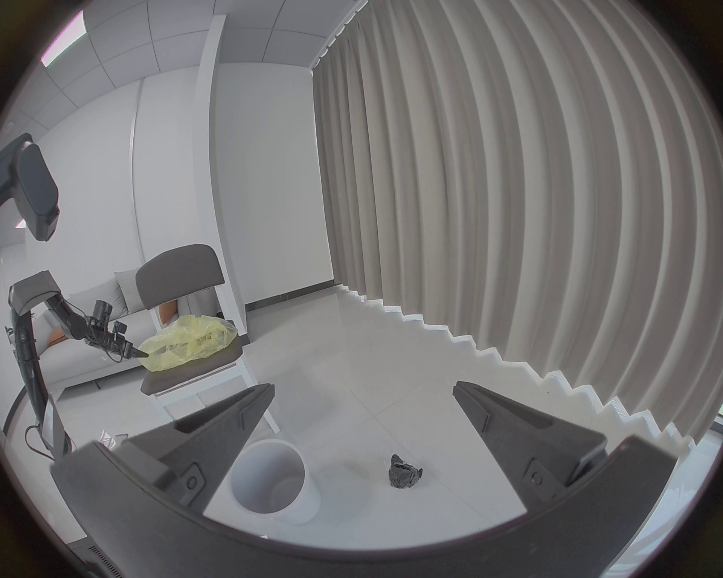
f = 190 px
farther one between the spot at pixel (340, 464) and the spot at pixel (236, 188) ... The spot at pixel (236, 188)
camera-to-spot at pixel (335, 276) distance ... 8.3 feet
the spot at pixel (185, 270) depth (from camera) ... 2.2 feet
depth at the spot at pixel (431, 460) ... 1.7 feet
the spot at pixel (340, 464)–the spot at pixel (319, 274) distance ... 6.8 feet
